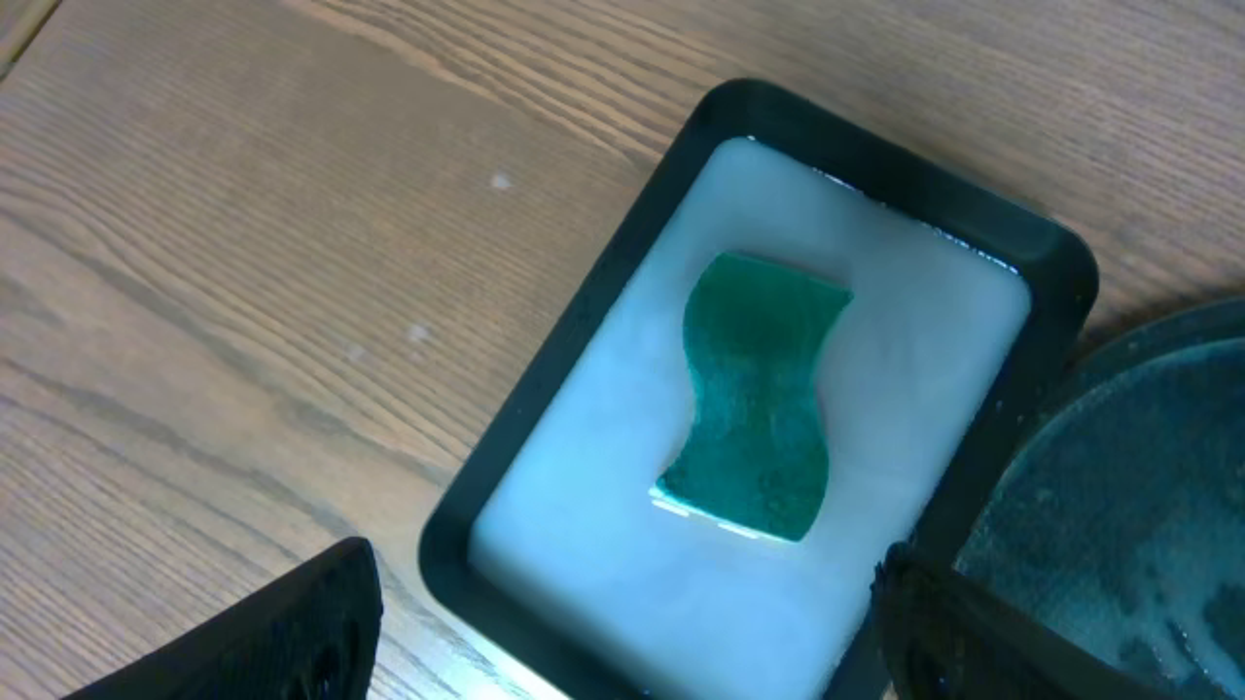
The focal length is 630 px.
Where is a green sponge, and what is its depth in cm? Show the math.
Location: (746, 475)
Opposite edges: (736, 523), (776, 266)
Size in the image = sqrt((776 - 736)**2 + (523 - 266)**2) = 260 px
True size ~ 11.1 cm
Distance = focal length * true size / size in the image = 630 * 11.1 / 260 = 26.9 cm
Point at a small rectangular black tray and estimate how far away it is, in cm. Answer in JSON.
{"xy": [749, 107], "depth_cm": 29.7}
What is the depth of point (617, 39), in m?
0.345
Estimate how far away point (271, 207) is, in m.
0.346
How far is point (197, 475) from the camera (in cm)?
31.9
